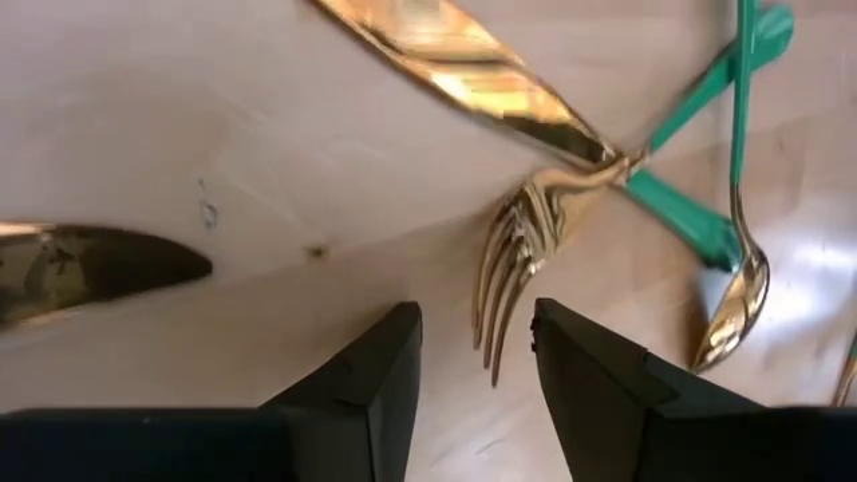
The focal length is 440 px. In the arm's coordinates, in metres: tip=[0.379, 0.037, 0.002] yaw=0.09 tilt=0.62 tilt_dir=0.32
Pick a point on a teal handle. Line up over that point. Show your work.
Teal handle: at (698, 222)
Spot straight below the gripper: (450, 310)
Error right in the picture ≈ 0.111 m
Error up in the picture ≈ 0.015 m
Picture right, in the arm's axes = (cos(yaw), sin(yaw)) = (cos(0.09), sin(0.09)) = (0.996, 0.090)
Picture up, in the arm's axes = (-sin(yaw), cos(yaw)) = (-0.090, 0.996)
Move = error right · picture right + error up · picture up = 0.111 · (0.996, 0.090) + 0.015 · (-0.090, 0.996) = (0.109, 0.025) m
Goal = tip + move = (0.379, 0.037) + (0.109, 0.025) = (0.488, 0.062) m
Length of the move = √(0.109² + 0.025²) = 0.112 m
Already lined up (within 0.02 m)? 0.112 ≥ 0.02, so no
